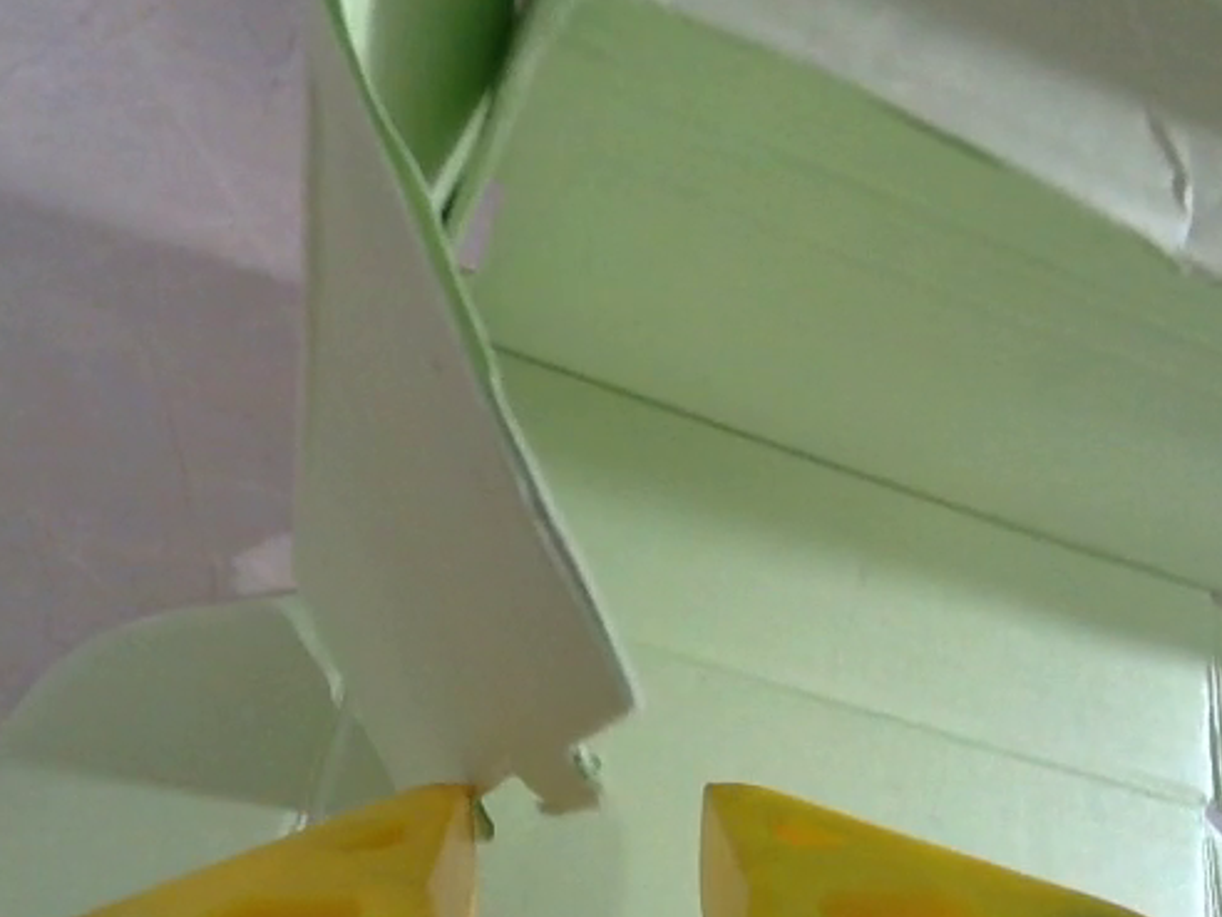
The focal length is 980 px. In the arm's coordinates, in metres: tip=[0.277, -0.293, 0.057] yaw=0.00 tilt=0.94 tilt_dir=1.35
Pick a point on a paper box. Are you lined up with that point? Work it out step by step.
Paper box: at (850, 304)
Where the gripper would land if it went straight down: (504, 866)
Gap right in the picture ≈ 0.031 m
Gap up in the picture ≈ 0.061 m
Picture right, in the arm's axes = (cos(yaw), sin(yaw)) = (cos(0.00), sin(0.00)) = (1.000, 0.000)
Picture up, in the arm's axes = (-sin(yaw), cos(yaw)) = (0.000, 1.000)
Move = gap right × picture right + gap up × picture up = 0.031 × (1.000, 0.000) + 0.061 × (0.000, 1.000) = (0.031, 0.061) m
New position = tip + move = (0.277, -0.293) + (0.031, 0.061) = (0.308, -0.232) m
Distance to move = √(0.031² + 0.061²) = 0.068 m
Lined up (within 0.02 m)? 0.068 ≥ 0.02, so no
